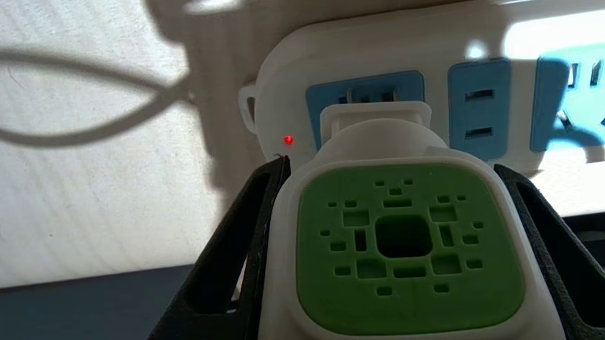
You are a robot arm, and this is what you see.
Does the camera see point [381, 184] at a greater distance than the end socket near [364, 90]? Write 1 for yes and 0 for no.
0
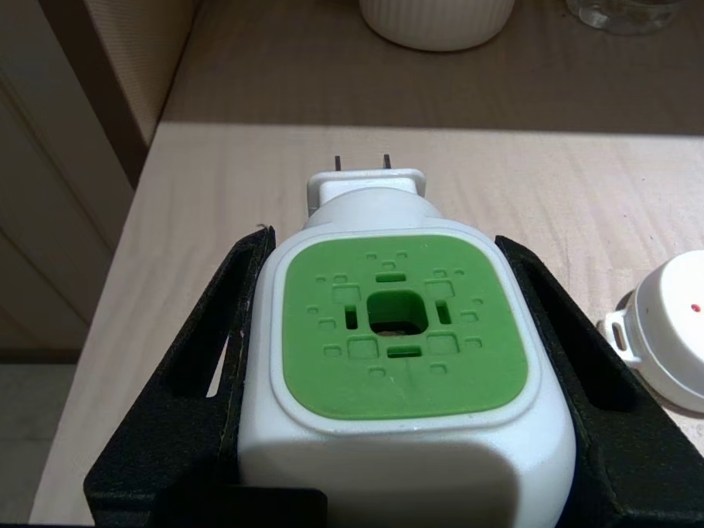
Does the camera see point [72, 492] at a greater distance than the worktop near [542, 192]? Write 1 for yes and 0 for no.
0
